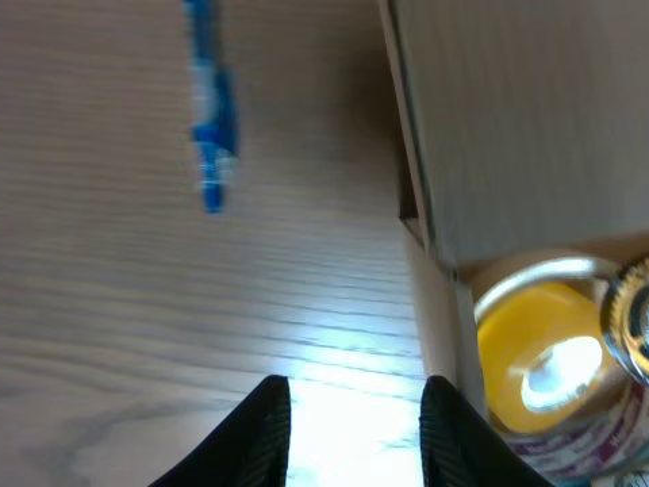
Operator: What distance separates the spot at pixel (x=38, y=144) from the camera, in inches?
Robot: Roughly 7.2 inches.
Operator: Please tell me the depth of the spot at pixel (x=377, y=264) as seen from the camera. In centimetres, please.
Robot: It's 17.7 centimetres away.
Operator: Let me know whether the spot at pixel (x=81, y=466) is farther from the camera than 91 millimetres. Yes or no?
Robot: Yes
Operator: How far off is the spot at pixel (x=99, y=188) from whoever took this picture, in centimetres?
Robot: 18.3 centimetres or so.
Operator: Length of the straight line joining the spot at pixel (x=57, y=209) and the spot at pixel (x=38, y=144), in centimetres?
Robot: Approximately 2.7 centimetres.
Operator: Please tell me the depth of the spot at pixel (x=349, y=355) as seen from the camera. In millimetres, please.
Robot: Estimated at 185 millimetres.
